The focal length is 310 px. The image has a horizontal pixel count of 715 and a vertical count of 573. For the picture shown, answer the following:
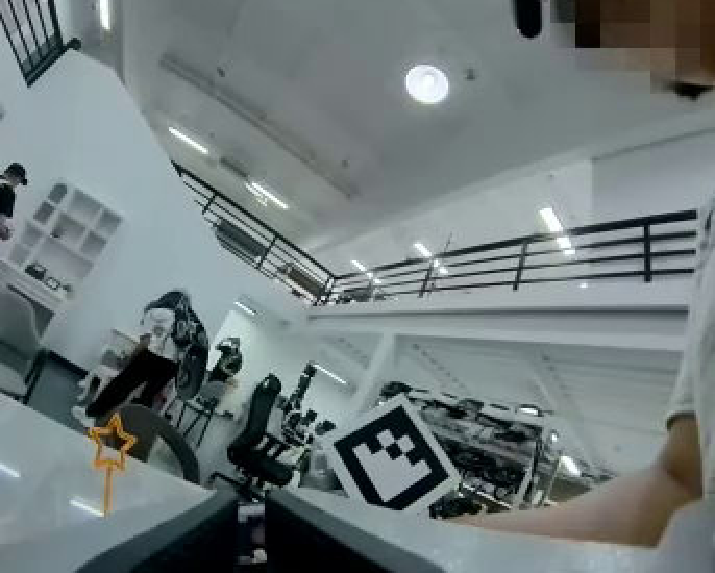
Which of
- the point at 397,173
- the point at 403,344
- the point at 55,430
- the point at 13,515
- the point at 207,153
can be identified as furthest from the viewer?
the point at 207,153

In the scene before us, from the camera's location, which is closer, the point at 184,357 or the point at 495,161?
the point at 184,357

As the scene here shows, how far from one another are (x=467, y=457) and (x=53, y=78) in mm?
6338

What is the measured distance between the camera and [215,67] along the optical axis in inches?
217.15

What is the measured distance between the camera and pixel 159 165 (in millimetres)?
3330

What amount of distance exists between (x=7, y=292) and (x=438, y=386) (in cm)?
568.8

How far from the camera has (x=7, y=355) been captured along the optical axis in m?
1.622

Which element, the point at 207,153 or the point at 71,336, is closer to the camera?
the point at 71,336

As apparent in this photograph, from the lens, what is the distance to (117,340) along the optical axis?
8.495 ft

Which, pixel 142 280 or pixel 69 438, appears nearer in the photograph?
pixel 69 438

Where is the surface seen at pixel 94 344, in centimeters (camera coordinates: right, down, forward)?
(-284.6, 58.5, 261.2)

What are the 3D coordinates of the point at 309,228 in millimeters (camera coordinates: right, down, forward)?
(-1315, -1686, 9028)

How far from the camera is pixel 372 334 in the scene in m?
4.697

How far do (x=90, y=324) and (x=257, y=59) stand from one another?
5.508 metres

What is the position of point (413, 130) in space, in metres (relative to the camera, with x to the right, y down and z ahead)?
(1.067, -2.701, 5.545)

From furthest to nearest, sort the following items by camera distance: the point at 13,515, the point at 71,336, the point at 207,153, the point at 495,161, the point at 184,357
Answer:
1. the point at 207,153
2. the point at 495,161
3. the point at 71,336
4. the point at 184,357
5. the point at 13,515

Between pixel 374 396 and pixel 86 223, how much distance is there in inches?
159.85

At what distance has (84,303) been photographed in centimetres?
257.8

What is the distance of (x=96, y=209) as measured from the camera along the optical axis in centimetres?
275.5

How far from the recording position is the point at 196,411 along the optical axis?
2.947 meters

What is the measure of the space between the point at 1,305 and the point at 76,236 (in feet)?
7.429

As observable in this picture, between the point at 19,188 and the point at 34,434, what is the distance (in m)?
3.895

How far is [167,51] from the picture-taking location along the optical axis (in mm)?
5280
